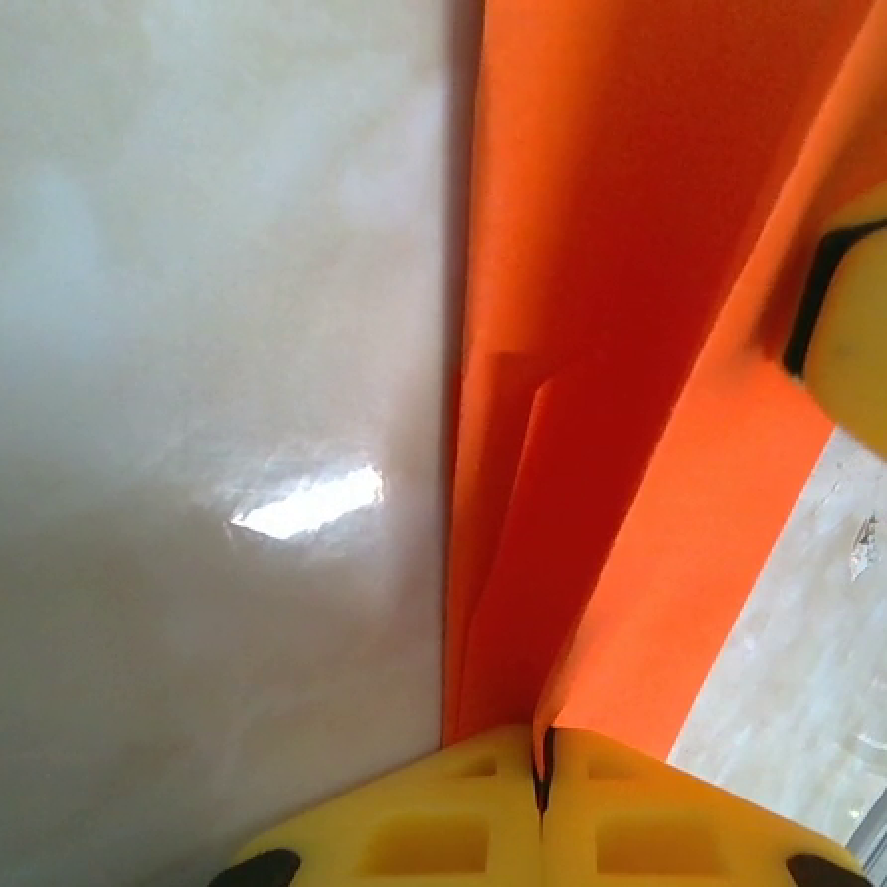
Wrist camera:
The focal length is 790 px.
According to the wrist camera, the layered paper at pixel (609,339) sits relative to the claw's center line at 51 mm up.
Projected onto the approach axis, the distance from the fingertips to the layered paper at pixel (609,339) comes to 5 mm.
Taken left-right from the claw, the layered paper at pixel (609,339) is located 6 mm right.
